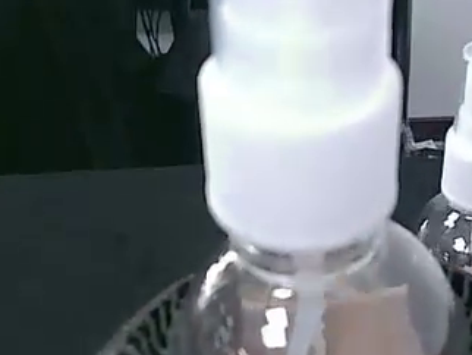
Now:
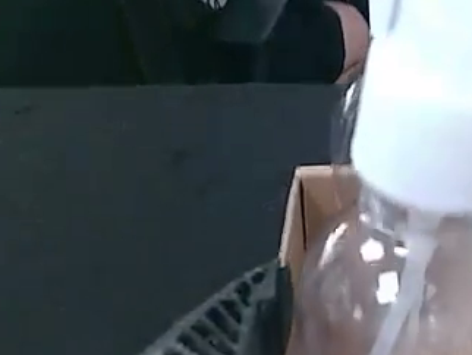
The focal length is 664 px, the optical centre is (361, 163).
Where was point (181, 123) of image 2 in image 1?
[123, 218]
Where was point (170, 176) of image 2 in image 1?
[114, 272]
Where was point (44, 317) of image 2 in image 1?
out of view
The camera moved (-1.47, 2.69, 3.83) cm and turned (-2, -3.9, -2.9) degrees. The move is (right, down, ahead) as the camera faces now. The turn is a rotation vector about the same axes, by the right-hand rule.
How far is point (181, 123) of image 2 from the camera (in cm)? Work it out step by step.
Same point in image 1: (123, 218)
Lens distortion: small
Without the rotation = (123, 218) rotated by (2, 3.9, 2.9) degrees = (171, 183)
Parallax in y = 183 - 123 = 60 px
Pixels from centre = 183 - 163 = 20 px
Depth = (focal length * move down - pixels from centre * move ahead) / parallax = (664 * 2.69 - 20 * 3.83) / 60 = (1786.16 - 76.6) / 60 = 1709.56 / 60 = 28.5 cm
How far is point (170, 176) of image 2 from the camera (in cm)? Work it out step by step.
Same point in image 1: (114, 272)
Lens distortion: small
Without the rotation = (114, 272) rotated by (2, 3.9, 2.9) degrees = (161, 235)
Parallax in y = 235 - 176 = 59 px
Pixels from centre = 235 - 163 = 72 px
Depth = (focal length * move down - pixels from centre * move ahead) / parallax = (664 * 2.69 - 72 * 3.83) / 59 = (1786.16 - 275.76) / 59 = 1510.4 / 59 = 25.6 cm
